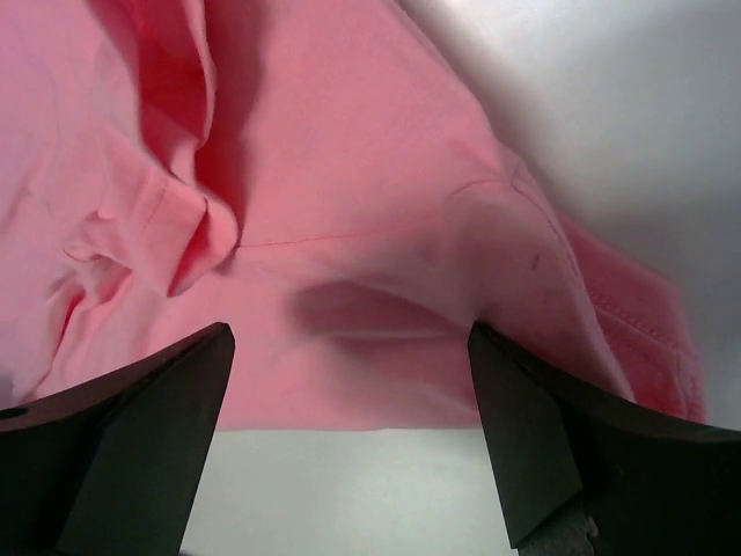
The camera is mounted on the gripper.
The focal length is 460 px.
side offset from the gripper to the pink cloth located at (276, 168) (m) = 0.026 left
forward reach from fingertips to the pink cloth located at (276, 168) (m) = 0.045
